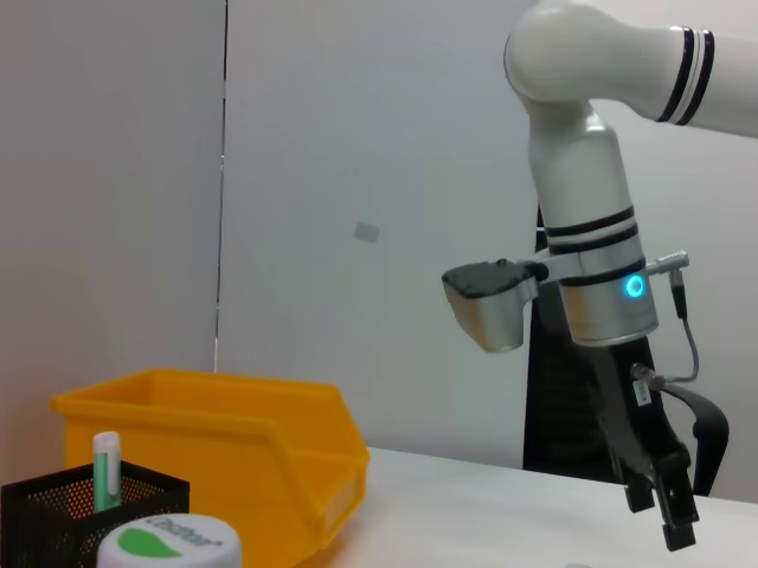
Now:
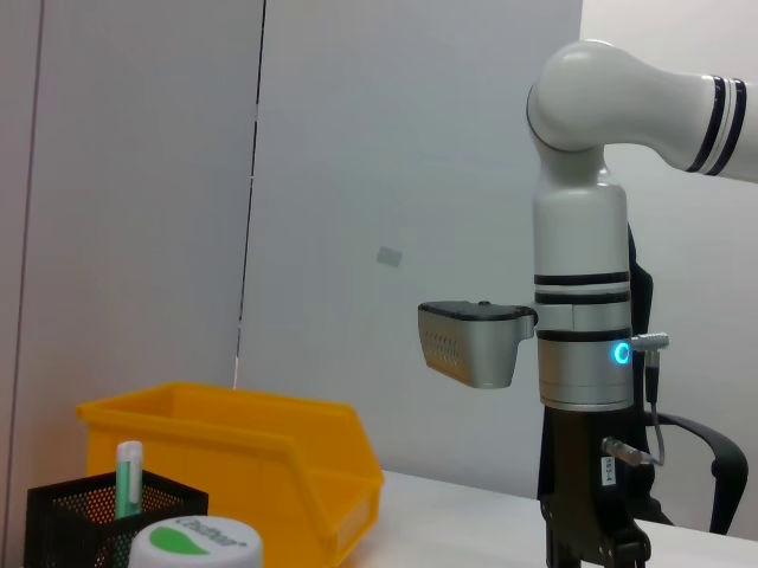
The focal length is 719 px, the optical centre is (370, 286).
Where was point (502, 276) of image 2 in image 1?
[481, 248]
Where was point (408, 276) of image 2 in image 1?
[386, 251]
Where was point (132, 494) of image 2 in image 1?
[110, 485]
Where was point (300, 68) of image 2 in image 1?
[267, 41]
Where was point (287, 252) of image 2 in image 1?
[262, 232]
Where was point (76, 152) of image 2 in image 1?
[37, 135]
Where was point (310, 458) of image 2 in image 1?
[294, 439]
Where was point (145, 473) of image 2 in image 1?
[123, 464]
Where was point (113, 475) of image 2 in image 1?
[90, 467]
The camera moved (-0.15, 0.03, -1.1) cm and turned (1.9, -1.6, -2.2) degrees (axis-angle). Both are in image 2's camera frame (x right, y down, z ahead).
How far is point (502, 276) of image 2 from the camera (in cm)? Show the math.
In image 1: (481, 248)
Lens distortion: small
Without the rotation = (481, 248) rotated by (-1.9, 1.6, 2.2) degrees = (502, 276)
Disparity in x = 502 - 502 = 0 px, too small to triangulate
Estimated depth ≈ 86.5 cm
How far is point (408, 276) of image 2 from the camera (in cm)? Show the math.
In image 1: (386, 251)
Lens distortion: small
Without the rotation = (386, 251) rotated by (-1.9, 1.6, 2.2) degrees = (407, 276)
Disparity in x = 407 - 408 = -1 px, too small to triangulate
Estimated depth ≈ 89.6 cm
